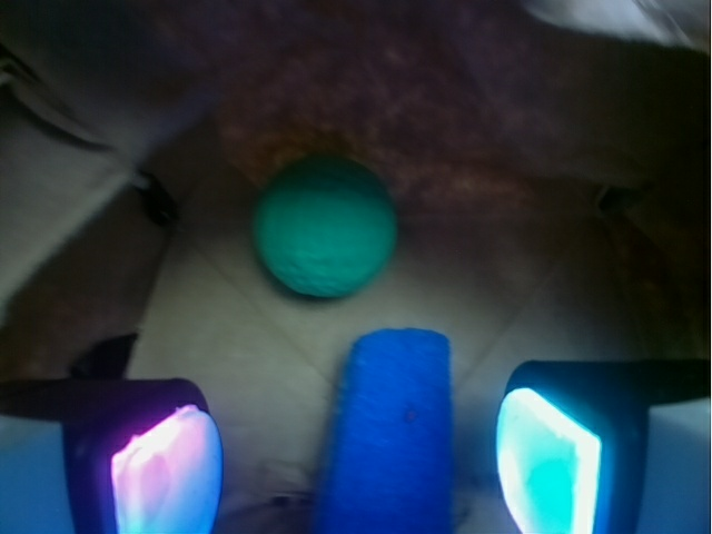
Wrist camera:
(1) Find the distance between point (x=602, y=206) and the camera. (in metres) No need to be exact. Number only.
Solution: 0.12
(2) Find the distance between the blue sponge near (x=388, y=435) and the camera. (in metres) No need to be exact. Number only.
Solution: 0.08
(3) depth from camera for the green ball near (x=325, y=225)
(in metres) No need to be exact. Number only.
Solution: 0.09
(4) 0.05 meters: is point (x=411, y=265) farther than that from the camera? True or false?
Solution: True.
